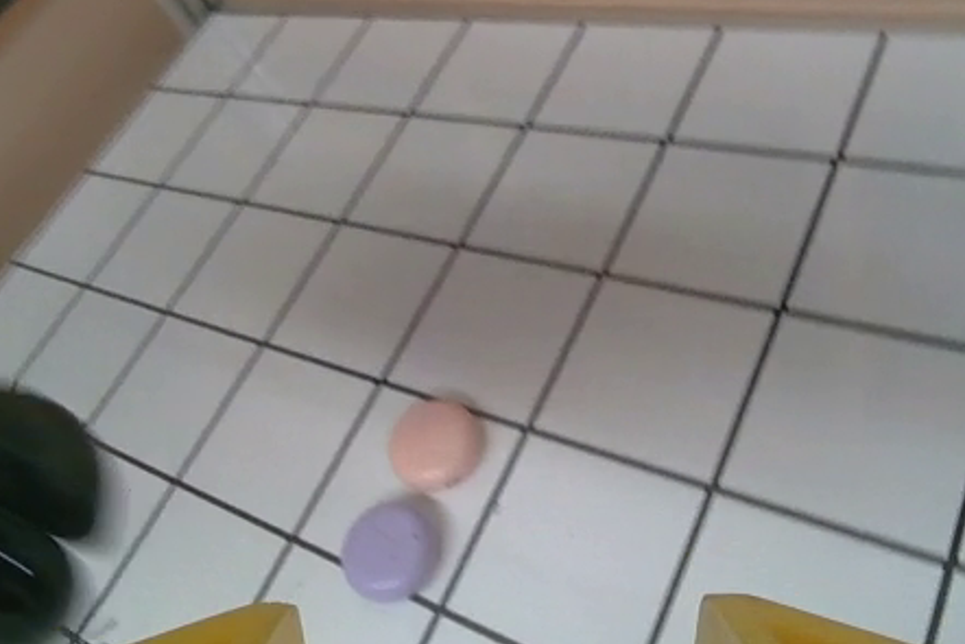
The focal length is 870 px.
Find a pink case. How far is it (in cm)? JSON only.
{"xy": [435, 444], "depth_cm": 44.2}
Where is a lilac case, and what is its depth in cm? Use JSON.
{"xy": [391, 549], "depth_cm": 41.7}
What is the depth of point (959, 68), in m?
0.469
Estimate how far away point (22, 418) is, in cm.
15.9
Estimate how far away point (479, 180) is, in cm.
56.2
